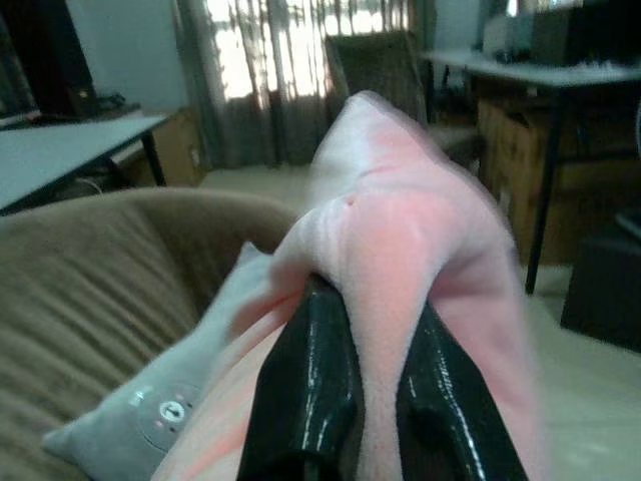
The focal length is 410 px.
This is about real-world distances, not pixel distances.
- distance from point (392, 210) to point (418, 288): 0.019 m
- point (492, 297) camera depth: 0.108 m
- closer to camera (point (133, 429) vs point (108, 146)): Point (133, 429)
- range to point (418, 288): 0.070 m
